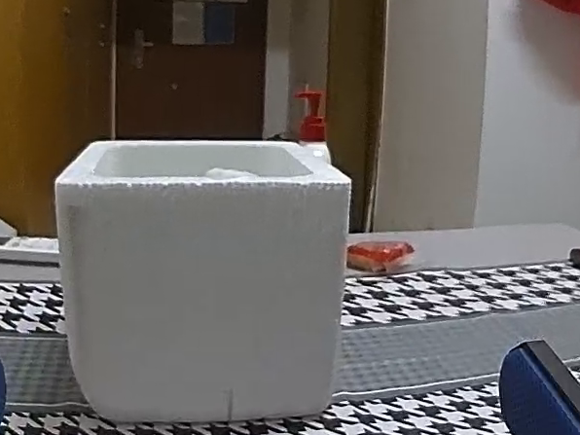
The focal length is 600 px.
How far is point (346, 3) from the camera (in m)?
3.02
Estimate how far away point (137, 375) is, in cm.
35.4
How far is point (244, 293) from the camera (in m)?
0.35
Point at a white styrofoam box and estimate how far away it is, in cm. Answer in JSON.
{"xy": [199, 286], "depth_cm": 34.8}
